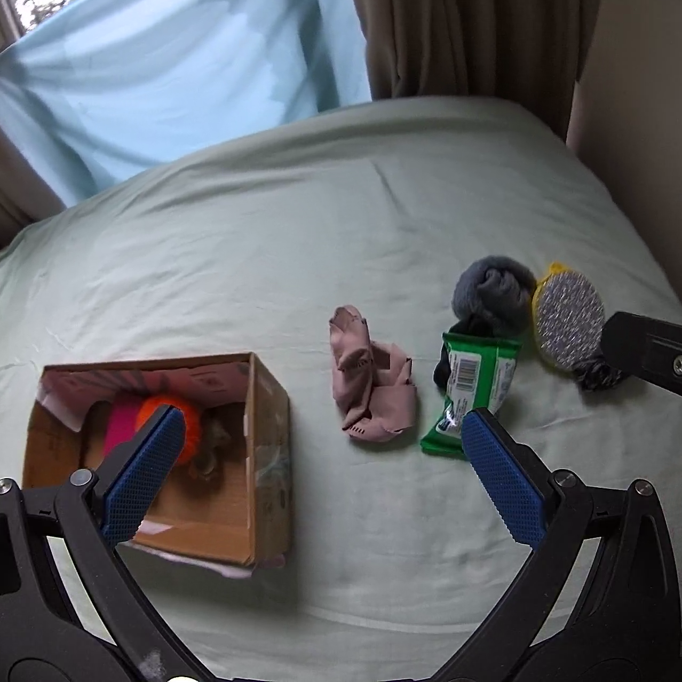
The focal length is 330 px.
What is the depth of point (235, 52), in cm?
62.3
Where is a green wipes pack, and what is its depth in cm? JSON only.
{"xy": [483, 365], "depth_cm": 25.7}
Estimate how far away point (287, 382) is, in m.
0.35
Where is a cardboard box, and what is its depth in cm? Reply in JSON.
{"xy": [237, 516], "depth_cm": 27.5}
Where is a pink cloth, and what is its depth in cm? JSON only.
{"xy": [373, 389], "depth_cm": 31.1}
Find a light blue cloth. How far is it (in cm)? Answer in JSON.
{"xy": [130, 80], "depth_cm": 61.7}
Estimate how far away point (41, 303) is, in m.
0.54
